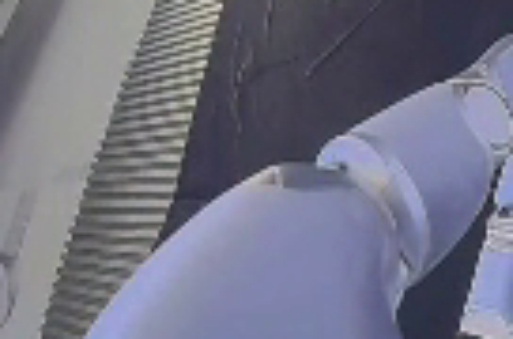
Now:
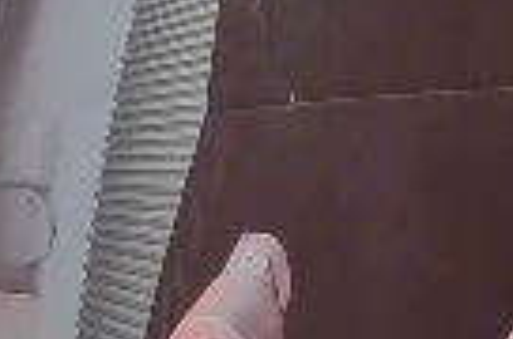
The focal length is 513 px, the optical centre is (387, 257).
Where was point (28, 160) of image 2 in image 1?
out of view
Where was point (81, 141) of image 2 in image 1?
[50, 217]
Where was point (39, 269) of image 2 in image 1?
out of view
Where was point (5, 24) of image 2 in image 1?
out of view
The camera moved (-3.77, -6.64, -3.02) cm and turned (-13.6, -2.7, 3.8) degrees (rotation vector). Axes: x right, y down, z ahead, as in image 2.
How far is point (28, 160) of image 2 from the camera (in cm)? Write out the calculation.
Match in image 1: out of view, so can't triangulate
Depth ≈ 138.8 cm
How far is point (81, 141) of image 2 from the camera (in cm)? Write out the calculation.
Match in image 1: (50, 217)
Lens distortion: too large to triangulate
Depth ≈ 128.5 cm
